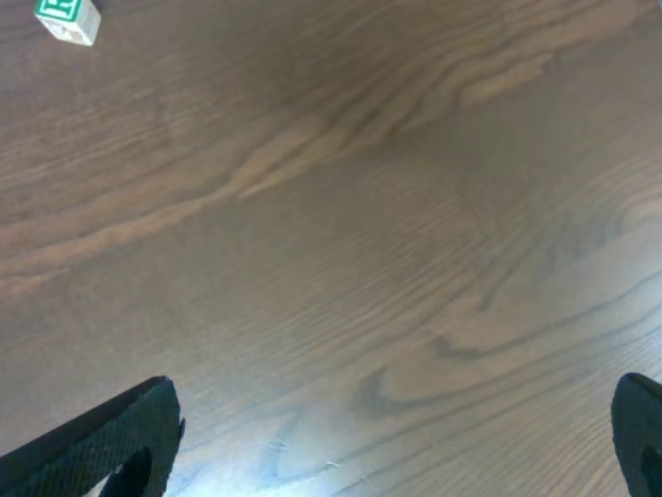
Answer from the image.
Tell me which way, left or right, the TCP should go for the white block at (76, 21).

Left.

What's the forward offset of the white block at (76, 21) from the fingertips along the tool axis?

31.5 centimeters.

